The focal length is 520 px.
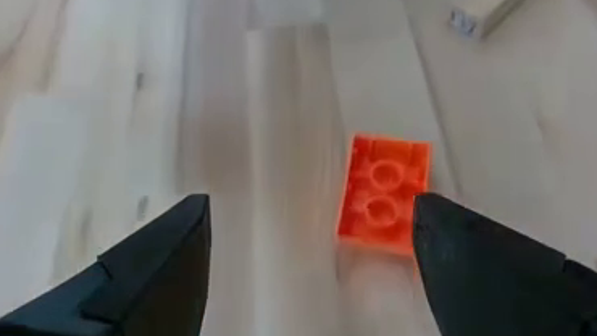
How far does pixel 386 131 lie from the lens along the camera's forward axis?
0.246 m

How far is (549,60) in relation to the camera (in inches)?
10.26

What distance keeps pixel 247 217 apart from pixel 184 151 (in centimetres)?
4.8

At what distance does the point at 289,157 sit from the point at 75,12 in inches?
6.76

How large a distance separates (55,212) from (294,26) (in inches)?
6.12

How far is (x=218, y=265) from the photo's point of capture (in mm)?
218

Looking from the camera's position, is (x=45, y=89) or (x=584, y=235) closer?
(x=584, y=235)

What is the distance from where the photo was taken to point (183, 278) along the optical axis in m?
0.082

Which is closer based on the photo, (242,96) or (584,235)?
(584,235)

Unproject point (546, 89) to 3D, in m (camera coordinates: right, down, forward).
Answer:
(0.116, -0.037, 0.252)

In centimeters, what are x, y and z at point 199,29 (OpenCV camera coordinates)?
(-5.7, -7.8, 28.8)

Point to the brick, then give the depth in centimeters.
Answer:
(386, 193), 21.1 centimeters

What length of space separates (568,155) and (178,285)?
0.676ft

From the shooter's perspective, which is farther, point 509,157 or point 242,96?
point 242,96

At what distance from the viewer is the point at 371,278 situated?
0.694 ft

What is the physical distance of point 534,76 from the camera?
25.6 cm

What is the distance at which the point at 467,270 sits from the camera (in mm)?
87

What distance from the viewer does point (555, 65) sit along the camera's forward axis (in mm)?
259
